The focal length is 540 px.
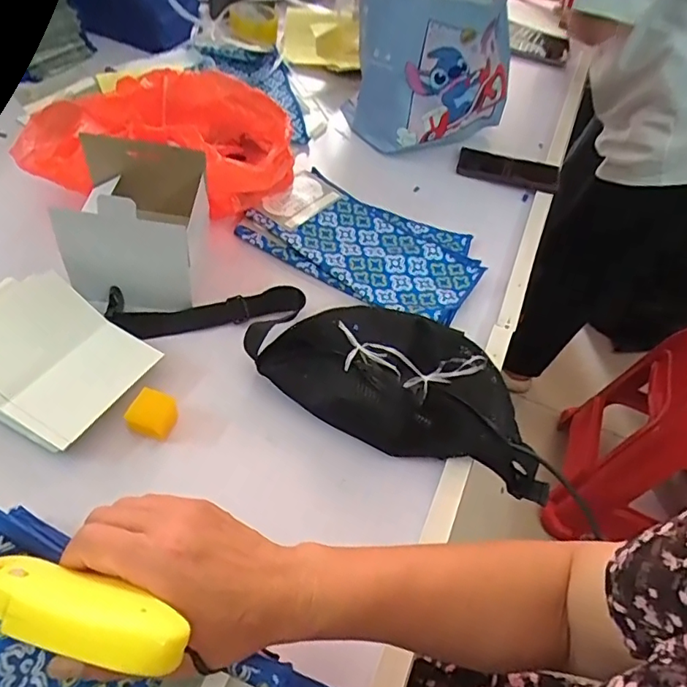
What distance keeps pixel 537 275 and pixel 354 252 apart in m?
0.90

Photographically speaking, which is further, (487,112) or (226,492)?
(487,112)

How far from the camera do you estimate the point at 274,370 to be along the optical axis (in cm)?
54.8

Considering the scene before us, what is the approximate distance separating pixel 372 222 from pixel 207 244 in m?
0.23

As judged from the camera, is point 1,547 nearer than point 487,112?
Yes

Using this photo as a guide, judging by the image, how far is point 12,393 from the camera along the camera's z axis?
49.0cm

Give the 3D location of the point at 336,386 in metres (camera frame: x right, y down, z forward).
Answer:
(-0.007, 0.042, 0.526)

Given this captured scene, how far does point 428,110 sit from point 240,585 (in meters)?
0.73

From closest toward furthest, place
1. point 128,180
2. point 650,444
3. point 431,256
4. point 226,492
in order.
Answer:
1. point 226,492
2. point 128,180
3. point 431,256
4. point 650,444

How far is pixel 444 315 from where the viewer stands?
637mm

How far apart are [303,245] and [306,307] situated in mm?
97

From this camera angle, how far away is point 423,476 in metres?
0.52

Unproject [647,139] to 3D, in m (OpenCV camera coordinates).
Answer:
(0.543, -0.365, 0.962)

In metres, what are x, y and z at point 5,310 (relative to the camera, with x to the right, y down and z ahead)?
(-0.318, -0.031, 0.508)

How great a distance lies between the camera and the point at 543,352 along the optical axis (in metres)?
1.73

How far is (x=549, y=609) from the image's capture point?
33.1 centimetres

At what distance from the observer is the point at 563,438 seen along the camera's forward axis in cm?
147.3

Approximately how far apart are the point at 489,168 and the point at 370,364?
54.0 cm

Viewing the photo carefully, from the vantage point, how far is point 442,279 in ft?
2.27

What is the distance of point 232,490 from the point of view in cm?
52.0

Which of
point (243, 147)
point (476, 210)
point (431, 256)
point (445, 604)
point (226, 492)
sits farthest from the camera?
point (476, 210)

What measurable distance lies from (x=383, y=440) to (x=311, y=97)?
654mm

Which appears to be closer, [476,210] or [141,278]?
[141,278]
